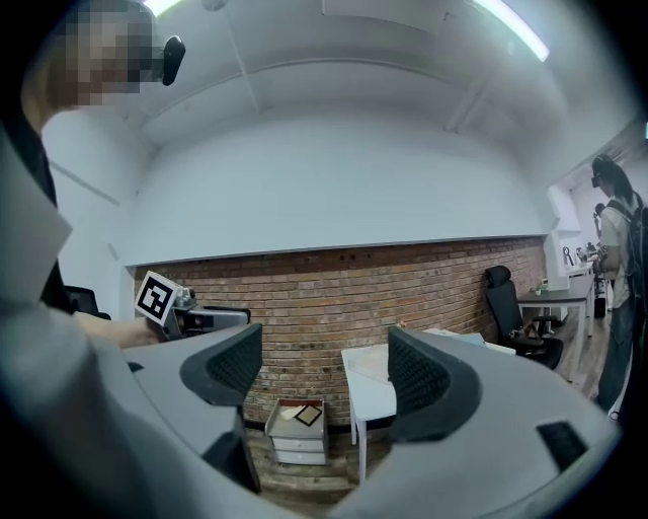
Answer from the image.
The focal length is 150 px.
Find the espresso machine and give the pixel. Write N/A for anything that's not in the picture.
N/A
